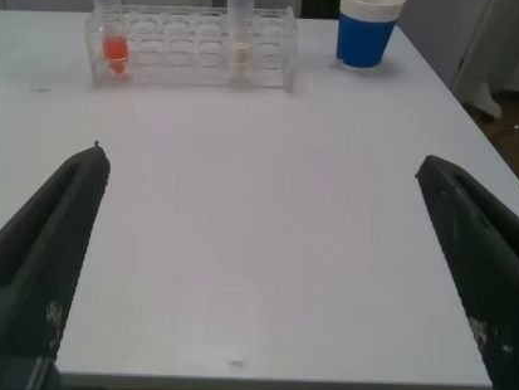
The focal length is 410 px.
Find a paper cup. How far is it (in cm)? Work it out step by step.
Location: (371, 6)
Endpoints: (339, 25), (392, 28)
Size in the image = √((392 − 339)² + (28 − 25)²) = 53 px
Physical size ≈ 6.2 cm
Depth = focal length × physical size / size in the image = 410 × 6.2 / 53 = 48.0 cm
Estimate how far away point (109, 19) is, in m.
0.474
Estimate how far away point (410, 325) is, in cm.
26.3
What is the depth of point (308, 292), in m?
0.280
